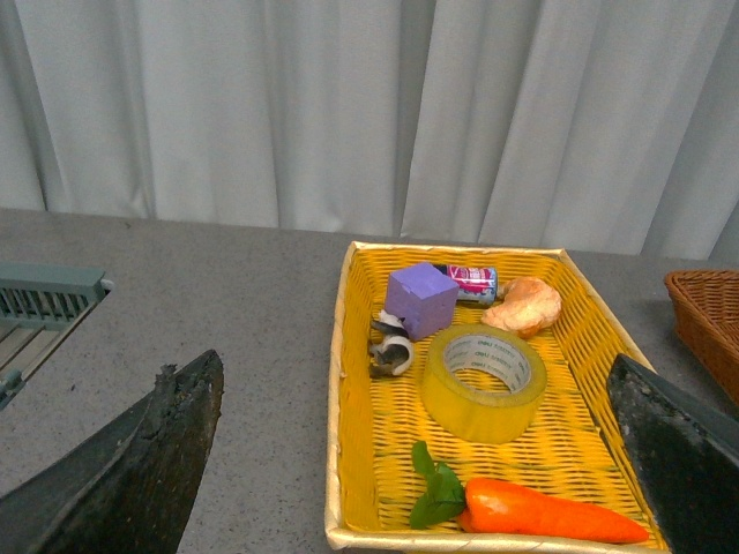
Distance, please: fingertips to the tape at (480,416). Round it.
The tape at (480,416) is 32 cm away.
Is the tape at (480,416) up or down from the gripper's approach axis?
Shift down.
